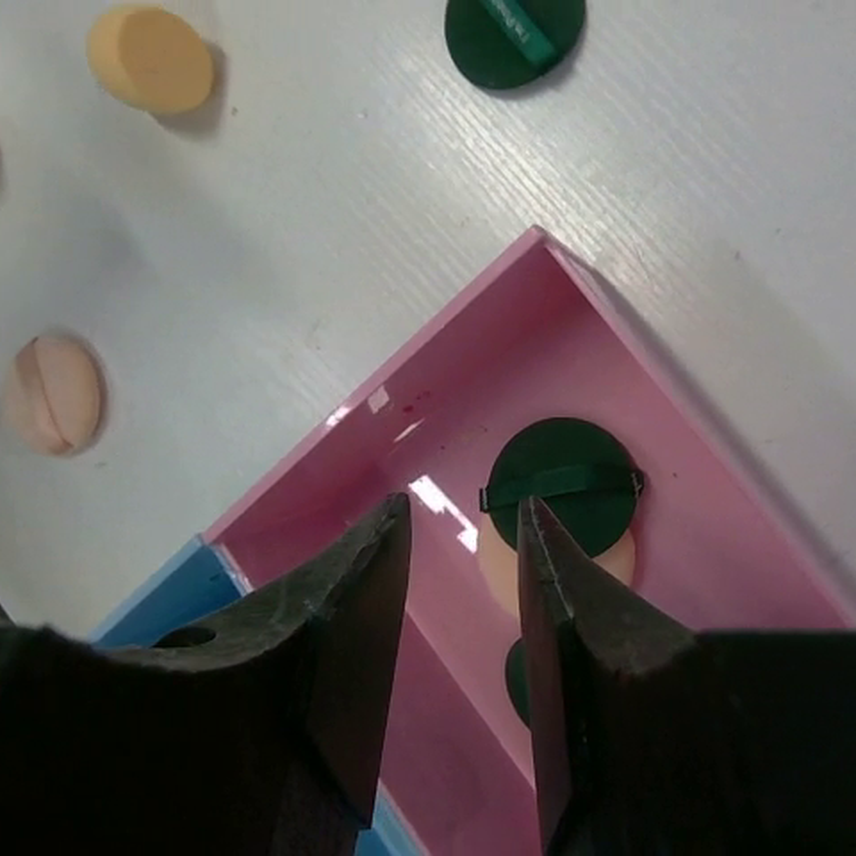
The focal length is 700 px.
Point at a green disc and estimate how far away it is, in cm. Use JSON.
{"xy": [505, 43], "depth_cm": 25.3}
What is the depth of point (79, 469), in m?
0.346
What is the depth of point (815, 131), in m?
0.231
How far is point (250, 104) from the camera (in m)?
0.299
